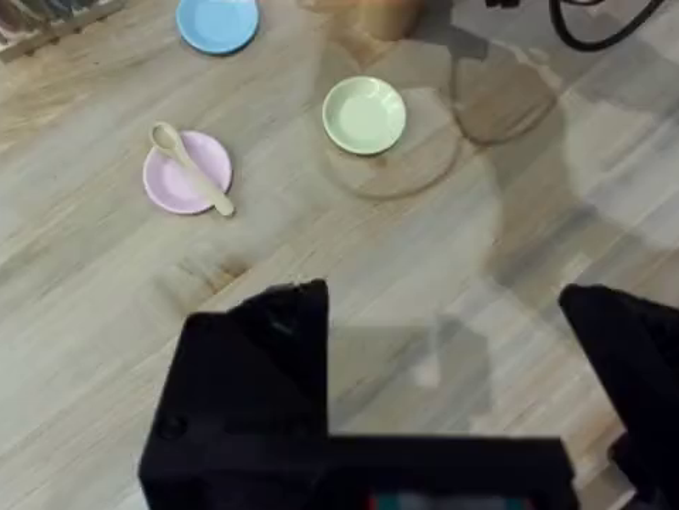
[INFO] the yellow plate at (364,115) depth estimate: 50 centimetres
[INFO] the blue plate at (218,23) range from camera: 51 centimetres
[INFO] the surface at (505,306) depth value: 47 centimetres
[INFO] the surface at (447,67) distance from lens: 52 centimetres
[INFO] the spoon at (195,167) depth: 47 centimetres
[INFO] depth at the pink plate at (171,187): 47 centimetres
